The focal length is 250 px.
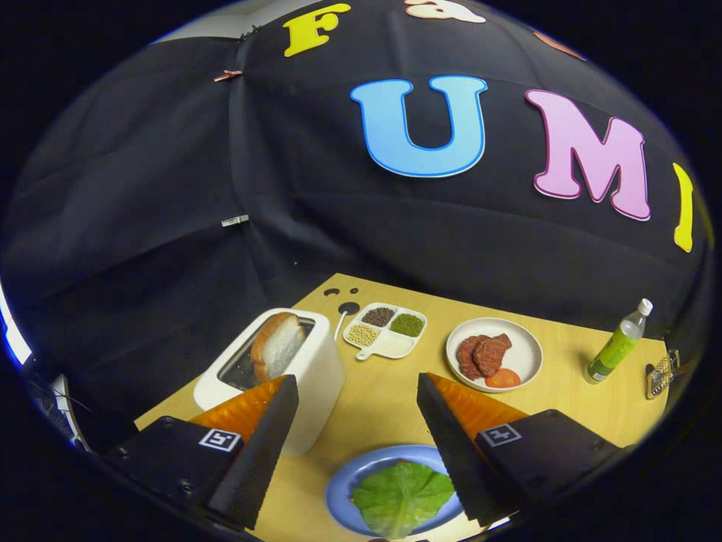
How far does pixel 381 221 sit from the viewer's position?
657mm

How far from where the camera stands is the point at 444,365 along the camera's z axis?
0.412 metres

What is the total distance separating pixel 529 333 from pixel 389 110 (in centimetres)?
65.6

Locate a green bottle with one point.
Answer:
(616, 347)

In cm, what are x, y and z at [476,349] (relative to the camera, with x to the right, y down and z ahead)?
(21.6, 16.6, 40.4)

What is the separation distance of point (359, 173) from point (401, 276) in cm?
35.5

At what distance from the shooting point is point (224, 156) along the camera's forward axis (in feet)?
2.236

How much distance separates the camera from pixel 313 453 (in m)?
0.262

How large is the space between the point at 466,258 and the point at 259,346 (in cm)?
52.7

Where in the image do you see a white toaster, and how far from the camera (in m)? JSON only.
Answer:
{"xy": [314, 362], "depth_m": 0.272}

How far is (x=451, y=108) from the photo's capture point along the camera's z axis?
40.1 centimetres

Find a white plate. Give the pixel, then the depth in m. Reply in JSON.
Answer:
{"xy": [526, 349], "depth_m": 0.397}

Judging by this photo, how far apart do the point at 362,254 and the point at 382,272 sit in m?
0.089

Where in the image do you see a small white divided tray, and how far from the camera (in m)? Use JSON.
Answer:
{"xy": [390, 347], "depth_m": 0.458}

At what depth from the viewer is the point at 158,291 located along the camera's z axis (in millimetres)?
573

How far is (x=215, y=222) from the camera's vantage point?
2.377 feet

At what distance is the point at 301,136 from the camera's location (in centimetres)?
62.6

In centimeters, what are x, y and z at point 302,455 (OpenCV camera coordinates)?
(-8.6, 31.0, 25.5)

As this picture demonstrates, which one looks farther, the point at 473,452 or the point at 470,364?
the point at 470,364

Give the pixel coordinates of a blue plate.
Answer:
(344, 479)

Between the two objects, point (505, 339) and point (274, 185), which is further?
point (274, 185)

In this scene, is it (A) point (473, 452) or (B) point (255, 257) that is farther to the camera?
(B) point (255, 257)
